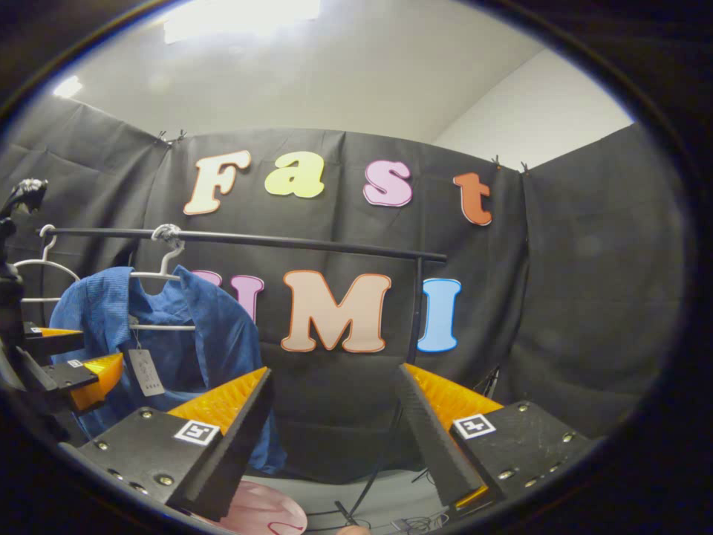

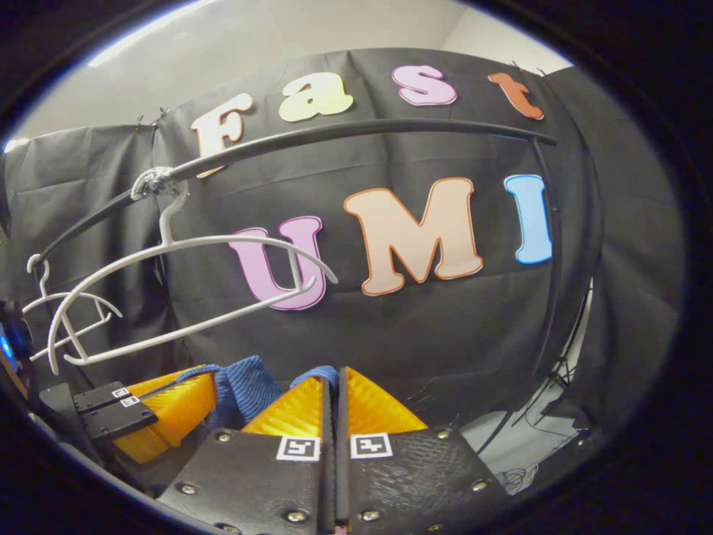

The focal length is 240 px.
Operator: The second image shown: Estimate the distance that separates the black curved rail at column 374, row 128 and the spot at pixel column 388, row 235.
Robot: 17.1 inches or so.
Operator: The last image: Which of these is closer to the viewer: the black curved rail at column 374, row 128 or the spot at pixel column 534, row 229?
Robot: The nearer one is the black curved rail at column 374, row 128.
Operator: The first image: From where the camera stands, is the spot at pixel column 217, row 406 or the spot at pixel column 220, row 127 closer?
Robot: The spot at pixel column 217, row 406 is nearer the lens.
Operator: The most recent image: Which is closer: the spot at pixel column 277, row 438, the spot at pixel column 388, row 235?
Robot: The nearer one is the spot at pixel column 277, row 438.
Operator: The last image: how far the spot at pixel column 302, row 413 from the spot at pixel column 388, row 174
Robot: About 24.8 inches.
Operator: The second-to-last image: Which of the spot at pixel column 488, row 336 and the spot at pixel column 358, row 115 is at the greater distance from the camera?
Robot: The spot at pixel column 358, row 115, I'd say.
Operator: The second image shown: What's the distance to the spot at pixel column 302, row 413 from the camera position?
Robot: It's 3.4 inches away.
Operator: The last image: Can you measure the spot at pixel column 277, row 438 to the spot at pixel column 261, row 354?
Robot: My estimate is 29.9 inches.
